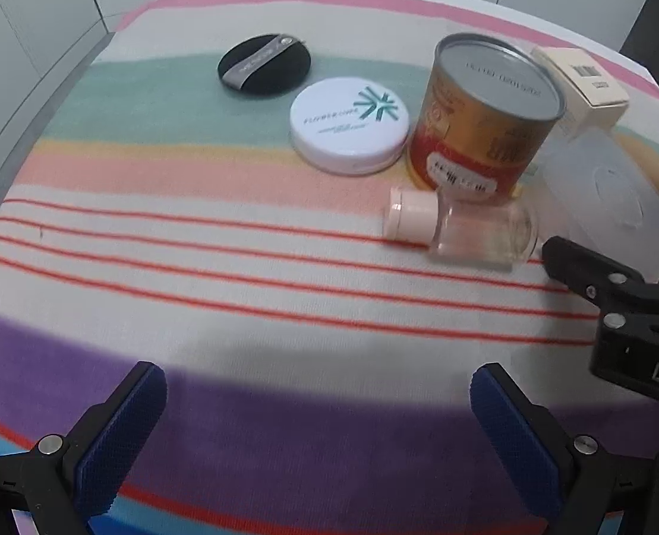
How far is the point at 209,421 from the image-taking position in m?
0.119

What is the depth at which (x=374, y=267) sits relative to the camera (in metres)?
0.145

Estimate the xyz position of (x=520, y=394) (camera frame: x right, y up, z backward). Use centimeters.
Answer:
(5.2, -3.5, -8.5)

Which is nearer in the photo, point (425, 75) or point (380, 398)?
point (380, 398)

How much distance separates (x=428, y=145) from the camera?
141 mm

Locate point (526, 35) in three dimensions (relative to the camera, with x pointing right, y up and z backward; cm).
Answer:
(17.3, 19.9, -23.4)

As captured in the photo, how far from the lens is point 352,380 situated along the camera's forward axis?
12.7 cm

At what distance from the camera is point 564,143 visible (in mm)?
166

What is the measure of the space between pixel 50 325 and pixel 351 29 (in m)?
0.255

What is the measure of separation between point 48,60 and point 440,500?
4.659 feet

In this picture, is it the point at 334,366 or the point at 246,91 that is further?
the point at 246,91

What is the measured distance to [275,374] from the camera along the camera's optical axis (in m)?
0.127

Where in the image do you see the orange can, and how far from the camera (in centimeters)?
(484, 123), 11.1 centimeters

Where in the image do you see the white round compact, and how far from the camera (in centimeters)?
(349, 124), 15.5 centimeters

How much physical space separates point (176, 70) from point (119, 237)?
12.4 centimetres

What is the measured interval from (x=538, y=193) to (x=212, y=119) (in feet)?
0.553

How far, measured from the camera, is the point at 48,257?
0.459 feet

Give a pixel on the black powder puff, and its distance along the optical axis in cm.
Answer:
(268, 69), 17.8 cm

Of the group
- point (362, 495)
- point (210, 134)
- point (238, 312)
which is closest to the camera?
point (362, 495)

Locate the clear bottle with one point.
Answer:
[463, 228]

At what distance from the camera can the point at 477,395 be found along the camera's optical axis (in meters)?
0.103

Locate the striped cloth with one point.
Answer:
(261,289)
